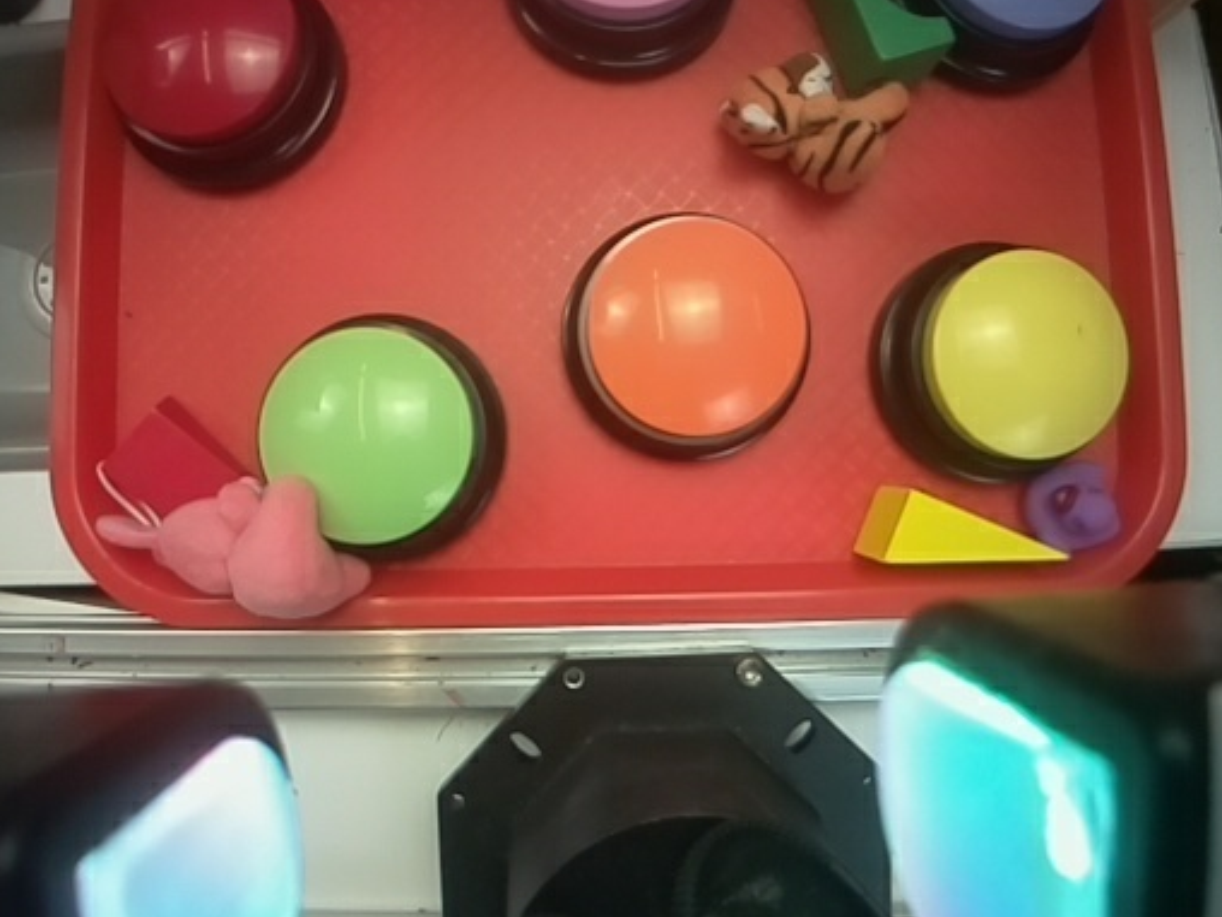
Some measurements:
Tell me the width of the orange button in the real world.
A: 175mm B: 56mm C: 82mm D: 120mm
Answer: C
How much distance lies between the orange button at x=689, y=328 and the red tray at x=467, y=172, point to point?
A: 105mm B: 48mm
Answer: A
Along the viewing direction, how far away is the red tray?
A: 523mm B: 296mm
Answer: B
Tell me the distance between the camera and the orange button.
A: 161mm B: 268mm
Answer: B
